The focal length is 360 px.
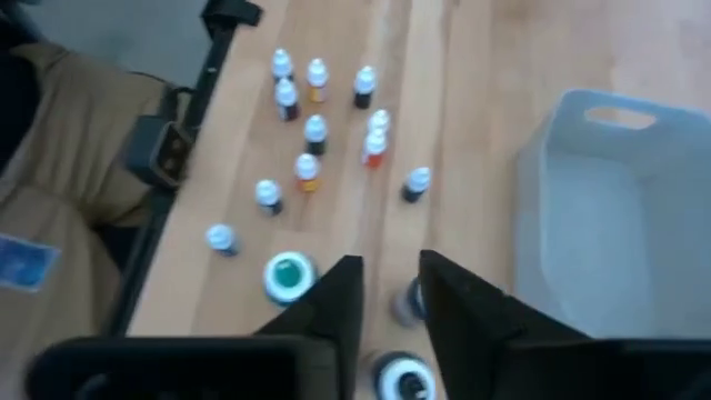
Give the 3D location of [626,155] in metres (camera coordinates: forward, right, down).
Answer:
(0.344, 0.259, -0.045)

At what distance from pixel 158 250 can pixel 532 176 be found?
1.046ft

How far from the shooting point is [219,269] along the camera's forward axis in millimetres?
296

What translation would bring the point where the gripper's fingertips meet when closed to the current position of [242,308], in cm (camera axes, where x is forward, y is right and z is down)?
(17.8, -10.2, 6.6)

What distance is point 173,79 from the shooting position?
51.25 inches

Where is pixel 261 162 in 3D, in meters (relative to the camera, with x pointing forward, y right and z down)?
(0.333, -0.088, -0.036)

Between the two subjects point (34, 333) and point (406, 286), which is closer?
point (406, 286)

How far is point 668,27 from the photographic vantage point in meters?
0.439

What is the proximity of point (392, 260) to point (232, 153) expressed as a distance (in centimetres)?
17.5

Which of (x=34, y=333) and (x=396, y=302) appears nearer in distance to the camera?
(x=396, y=302)

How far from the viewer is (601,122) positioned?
0.315 m

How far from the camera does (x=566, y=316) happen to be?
0.724 ft

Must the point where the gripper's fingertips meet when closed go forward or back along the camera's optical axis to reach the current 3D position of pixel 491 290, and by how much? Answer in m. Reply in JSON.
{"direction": "back", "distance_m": 0.032}

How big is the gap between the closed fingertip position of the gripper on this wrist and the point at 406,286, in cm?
20.2

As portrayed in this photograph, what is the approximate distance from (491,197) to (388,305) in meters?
0.141

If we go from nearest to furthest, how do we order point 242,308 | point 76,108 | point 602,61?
point 242,308
point 602,61
point 76,108

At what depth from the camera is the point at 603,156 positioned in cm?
35.3

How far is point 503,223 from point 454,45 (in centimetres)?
21.0

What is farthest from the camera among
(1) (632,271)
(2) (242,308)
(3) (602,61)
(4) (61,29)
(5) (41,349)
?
(4) (61,29)

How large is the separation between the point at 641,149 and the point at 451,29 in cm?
22.9

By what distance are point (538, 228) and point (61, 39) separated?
1.752 m

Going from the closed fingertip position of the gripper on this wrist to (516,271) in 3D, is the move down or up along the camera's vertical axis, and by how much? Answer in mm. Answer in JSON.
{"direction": "down", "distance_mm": 41}

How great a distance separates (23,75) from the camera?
547mm

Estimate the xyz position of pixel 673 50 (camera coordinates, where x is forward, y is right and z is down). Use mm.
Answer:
(425, 375, -180)

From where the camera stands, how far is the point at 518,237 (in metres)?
0.313

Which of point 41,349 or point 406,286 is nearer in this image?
point 406,286

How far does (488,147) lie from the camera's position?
35.7 centimetres
